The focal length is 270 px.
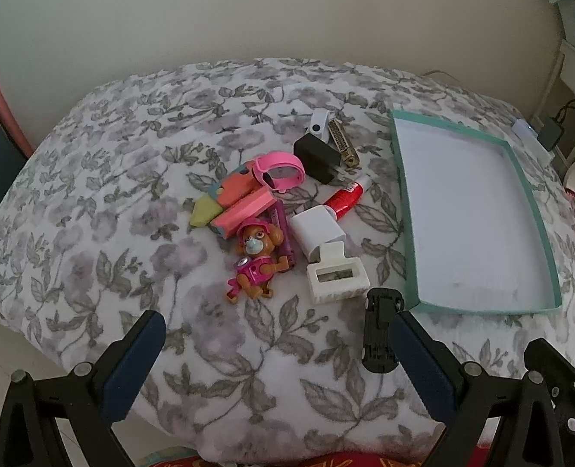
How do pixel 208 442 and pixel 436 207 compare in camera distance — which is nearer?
pixel 208 442

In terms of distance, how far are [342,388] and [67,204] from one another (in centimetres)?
47.4

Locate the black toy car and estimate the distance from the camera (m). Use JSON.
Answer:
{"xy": [381, 330], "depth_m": 0.204}

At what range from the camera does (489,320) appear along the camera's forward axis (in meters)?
0.215

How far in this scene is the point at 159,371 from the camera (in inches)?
8.14

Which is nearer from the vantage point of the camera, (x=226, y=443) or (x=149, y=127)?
(x=226, y=443)

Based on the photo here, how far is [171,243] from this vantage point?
11.04 inches

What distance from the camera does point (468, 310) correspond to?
204 mm

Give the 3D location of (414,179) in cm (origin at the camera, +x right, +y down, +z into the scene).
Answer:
(16.6, -7.0, 31.1)

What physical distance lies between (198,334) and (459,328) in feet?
0.855

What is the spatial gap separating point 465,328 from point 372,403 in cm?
12.3

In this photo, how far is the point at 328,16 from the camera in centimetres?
44.5

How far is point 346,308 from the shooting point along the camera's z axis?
237mm

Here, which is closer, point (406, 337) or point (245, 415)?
point (406, 337)

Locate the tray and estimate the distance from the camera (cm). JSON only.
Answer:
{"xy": [409, 216], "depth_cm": 25.4}

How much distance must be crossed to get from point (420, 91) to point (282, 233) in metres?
0.450

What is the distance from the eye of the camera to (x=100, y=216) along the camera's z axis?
309mm

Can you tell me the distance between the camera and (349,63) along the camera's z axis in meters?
0.500

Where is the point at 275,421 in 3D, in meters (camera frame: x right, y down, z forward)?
(-0.008, 0.160, 0.184)
